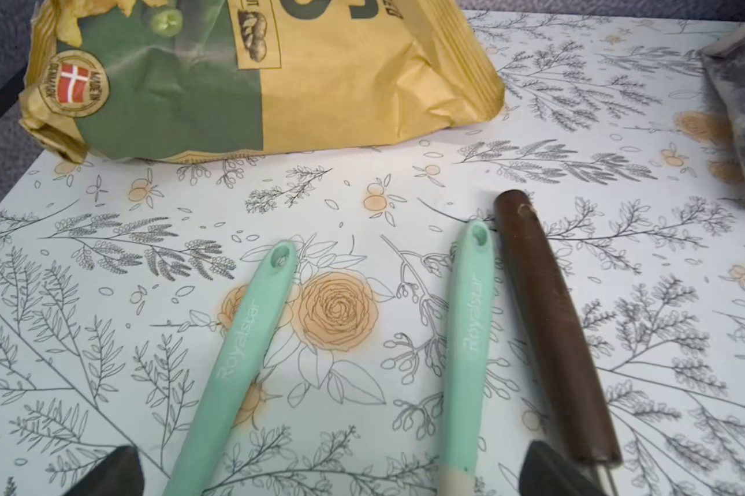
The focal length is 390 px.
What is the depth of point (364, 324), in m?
0.178
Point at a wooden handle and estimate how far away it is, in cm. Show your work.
Position in the image: (567, 370)
Edge pixels: (509, 190), (596, 463)
Apparent size = √((596 - 509)² + (463 - 190)²) = 287 px
Physical size ≈ 11.3 cm
Depth = focal length · physical size / apparent size = 390 · 11.3 / 287 = 15.4 cm
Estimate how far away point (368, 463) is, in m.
0.146
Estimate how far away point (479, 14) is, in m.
0.331
